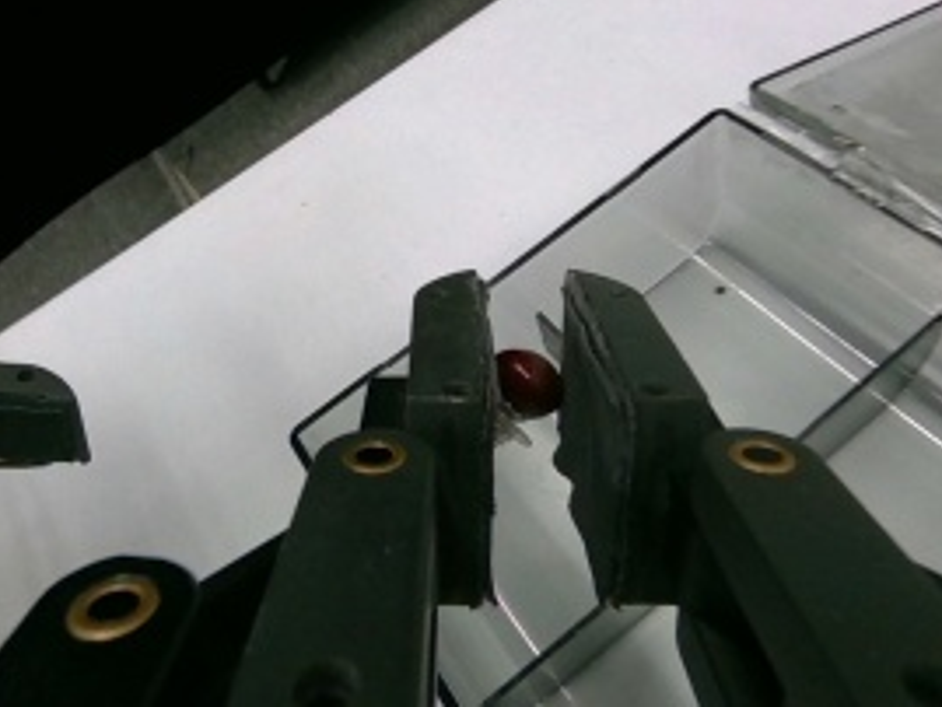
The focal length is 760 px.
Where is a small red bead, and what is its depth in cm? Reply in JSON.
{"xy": [530, 383], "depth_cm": 11.3}
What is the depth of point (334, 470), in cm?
7.0
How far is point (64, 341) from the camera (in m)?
0.260
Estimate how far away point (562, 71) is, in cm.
26.2
